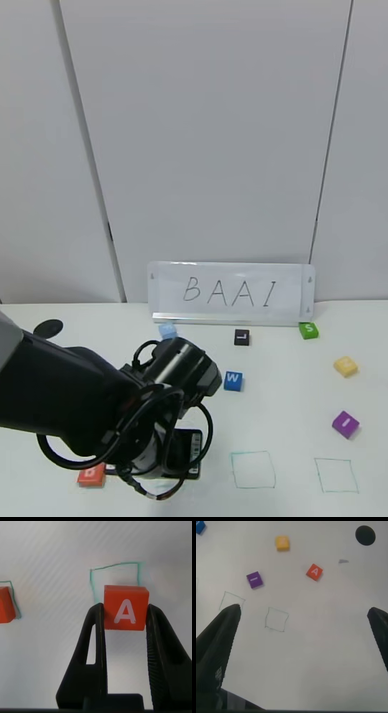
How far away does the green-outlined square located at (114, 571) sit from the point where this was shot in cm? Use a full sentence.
The depth of the green-outlined square located at (114, 571) is 14.9 cm.

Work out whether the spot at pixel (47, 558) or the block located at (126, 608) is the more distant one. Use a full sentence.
For the spot at pixel (47, 558) versus the block located at (126, 608), the deeper object is the spot at pixel (47, 558).

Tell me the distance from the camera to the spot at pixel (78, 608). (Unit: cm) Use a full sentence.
Seen from the camera, the spot at pixel (78, 608) lies at a depth of 16.4 cm.

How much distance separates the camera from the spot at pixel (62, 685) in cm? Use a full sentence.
From the lens, the spot at pixel (62, 685) is about 7.4 cm away.

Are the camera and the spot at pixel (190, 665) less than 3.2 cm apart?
no

